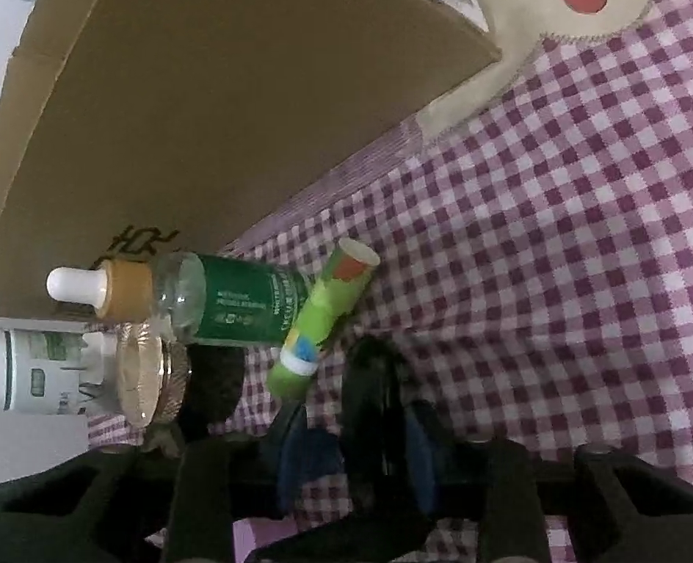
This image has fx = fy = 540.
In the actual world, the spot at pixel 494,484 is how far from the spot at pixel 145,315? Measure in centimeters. Approximately 12.2 cm.
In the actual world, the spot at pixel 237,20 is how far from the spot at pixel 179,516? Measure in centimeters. Approximately 10.6 cm.
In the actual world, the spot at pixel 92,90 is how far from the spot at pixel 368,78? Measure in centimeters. Approximately 7.6 cm.
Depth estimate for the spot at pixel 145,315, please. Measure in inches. I'd say 6.4 in.
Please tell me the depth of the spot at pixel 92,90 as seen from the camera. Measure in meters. Its depth is about 0.129 m.
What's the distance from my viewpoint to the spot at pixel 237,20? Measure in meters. Its depth is about 0.118 m.
